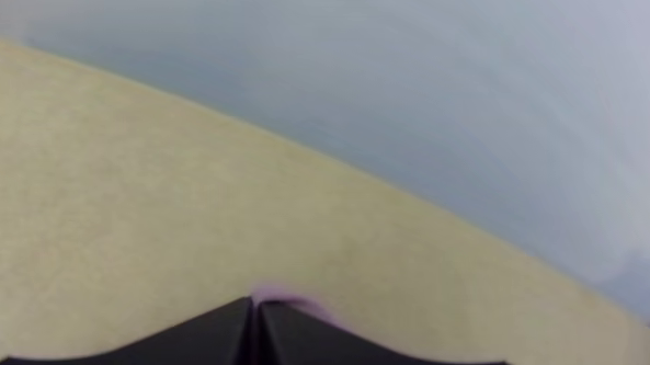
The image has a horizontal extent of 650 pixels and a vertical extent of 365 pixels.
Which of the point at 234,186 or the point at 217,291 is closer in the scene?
the point at 217,291

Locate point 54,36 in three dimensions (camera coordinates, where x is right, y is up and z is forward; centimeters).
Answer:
(-22.5, 13.3, 24.7)

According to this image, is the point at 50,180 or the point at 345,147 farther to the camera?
the point at 345,147

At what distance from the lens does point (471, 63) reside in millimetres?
250

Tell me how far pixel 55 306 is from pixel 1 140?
0.109m

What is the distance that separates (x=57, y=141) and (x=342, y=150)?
215mm

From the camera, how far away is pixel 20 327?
10.8cm

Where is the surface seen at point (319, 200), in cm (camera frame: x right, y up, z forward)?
(-0.3, -1.0, 22.6)

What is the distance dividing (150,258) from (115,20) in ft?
0.656

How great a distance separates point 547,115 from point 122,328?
322 millimetres

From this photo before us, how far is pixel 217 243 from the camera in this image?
0.583 feet

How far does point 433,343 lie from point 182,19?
27.0cm

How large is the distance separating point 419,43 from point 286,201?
0.143m

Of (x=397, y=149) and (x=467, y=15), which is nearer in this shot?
(x=467, y=15)

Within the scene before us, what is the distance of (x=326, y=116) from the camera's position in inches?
11.55

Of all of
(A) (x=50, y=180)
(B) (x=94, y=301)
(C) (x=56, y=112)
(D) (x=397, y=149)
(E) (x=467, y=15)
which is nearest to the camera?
(B) (x=94, y=301)

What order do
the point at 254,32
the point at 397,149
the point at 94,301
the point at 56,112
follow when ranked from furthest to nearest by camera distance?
the point at 397,149
the point at 254,32
the point at 56,112
the point at 94,301

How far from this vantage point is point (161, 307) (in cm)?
14.5

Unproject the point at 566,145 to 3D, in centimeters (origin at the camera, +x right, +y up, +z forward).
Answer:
(21.5, 3.6, 28.4)

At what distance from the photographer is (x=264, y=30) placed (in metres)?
0.248

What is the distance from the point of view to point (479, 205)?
339mm

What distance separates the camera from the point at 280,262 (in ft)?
0.612

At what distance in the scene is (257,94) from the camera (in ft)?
0.932
